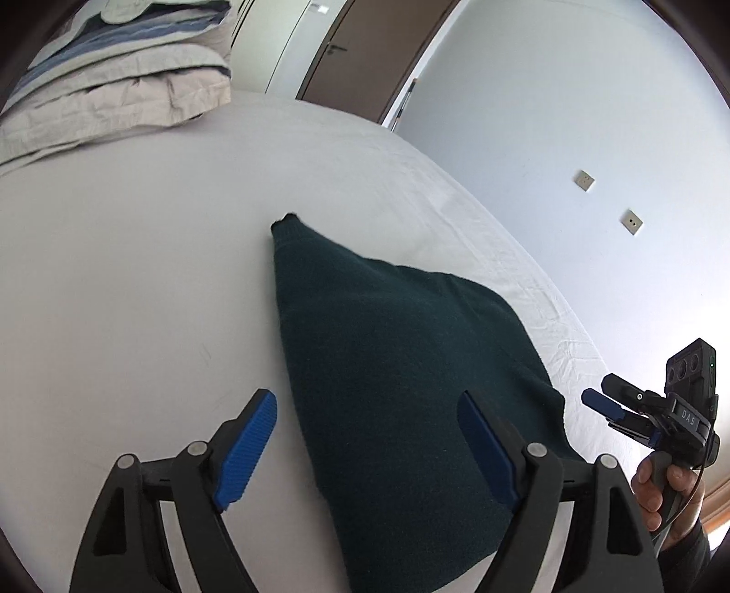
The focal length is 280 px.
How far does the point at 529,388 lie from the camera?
229 mm

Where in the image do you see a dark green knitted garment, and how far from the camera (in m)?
(388, 365), 0.174 m

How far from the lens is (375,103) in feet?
7.201

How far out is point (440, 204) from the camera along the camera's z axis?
567mm

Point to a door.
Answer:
[360,49]

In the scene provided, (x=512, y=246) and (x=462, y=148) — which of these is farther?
(x=462, y=148)

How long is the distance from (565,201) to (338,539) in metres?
1.589

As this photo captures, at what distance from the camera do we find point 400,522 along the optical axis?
10.8 centimetres

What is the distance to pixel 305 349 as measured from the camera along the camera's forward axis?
179 mm

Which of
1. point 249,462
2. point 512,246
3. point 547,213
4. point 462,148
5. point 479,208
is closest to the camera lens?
point 249,462

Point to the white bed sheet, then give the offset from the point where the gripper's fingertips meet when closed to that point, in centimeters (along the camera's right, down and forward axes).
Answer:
(136, 273), offset (-18.6, -6.8, 3.9)

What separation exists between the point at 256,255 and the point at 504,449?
0.798ft

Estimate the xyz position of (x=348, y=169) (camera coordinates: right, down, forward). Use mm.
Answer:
(-32, -279, 486)

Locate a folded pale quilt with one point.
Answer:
[119, 77]

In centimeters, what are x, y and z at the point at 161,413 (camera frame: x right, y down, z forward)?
(-11.9, 5.8, 12.4)

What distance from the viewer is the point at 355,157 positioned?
56.1cm

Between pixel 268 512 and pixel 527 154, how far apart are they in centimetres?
181.9

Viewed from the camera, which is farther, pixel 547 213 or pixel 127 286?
pixel 547 213

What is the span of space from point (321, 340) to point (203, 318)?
0.292 feet

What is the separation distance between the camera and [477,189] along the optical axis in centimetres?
158.3

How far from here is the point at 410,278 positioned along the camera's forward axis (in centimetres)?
27.6
